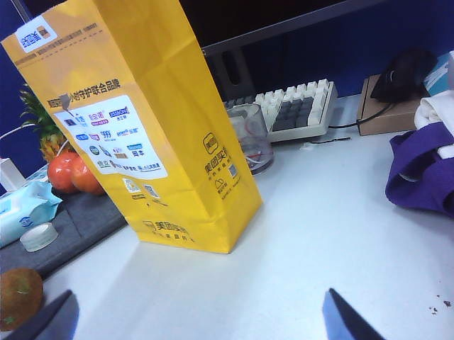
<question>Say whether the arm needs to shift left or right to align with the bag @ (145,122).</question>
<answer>left</answer>
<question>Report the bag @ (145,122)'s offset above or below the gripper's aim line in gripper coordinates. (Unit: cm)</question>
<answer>3.3 down</answer>
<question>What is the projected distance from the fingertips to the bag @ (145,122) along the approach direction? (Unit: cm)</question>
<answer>20.4</answer>
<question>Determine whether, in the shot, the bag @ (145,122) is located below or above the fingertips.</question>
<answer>above</answer>
